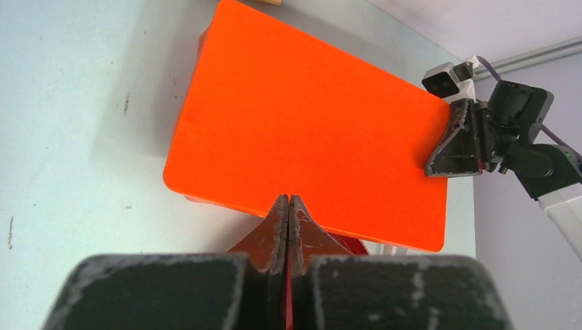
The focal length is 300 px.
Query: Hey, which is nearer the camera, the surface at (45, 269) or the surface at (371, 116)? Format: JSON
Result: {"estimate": "surface at (45, 269)"}
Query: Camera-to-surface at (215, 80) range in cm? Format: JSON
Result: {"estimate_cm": 26.3}
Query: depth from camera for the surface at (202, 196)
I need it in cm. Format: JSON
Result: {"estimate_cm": 24.9}
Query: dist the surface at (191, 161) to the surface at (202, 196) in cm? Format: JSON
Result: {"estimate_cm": 3.1}
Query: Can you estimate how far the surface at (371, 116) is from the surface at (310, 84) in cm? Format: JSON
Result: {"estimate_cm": 8.1}
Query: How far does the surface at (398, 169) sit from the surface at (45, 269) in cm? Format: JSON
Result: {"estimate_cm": 35.3}
